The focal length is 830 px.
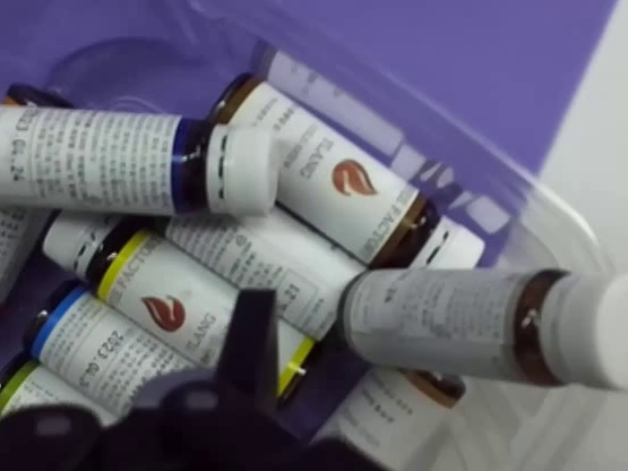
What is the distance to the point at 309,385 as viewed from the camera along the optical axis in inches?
9.10

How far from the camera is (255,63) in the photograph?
238 mm

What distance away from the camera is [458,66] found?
9.25 inches

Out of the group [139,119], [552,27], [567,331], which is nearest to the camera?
[567,331]

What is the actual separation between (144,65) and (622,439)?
179mm

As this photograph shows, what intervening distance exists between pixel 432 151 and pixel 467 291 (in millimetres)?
72

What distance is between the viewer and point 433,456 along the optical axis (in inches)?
9.77

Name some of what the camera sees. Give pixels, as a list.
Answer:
- light blue band (54, 318)

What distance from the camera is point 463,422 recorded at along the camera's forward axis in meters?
0.246

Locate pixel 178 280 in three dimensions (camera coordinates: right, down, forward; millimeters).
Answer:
(-34, 11, 213)

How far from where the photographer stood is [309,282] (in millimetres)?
208

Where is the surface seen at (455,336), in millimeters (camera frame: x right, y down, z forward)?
(30, 22, 176)

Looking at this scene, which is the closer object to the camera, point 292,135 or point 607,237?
point 292,135

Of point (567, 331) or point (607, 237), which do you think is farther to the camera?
point (607, 237)

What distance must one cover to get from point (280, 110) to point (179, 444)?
0.117 m

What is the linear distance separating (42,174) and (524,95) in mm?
132

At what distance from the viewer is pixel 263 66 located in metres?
0.238

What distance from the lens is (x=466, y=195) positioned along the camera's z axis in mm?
239
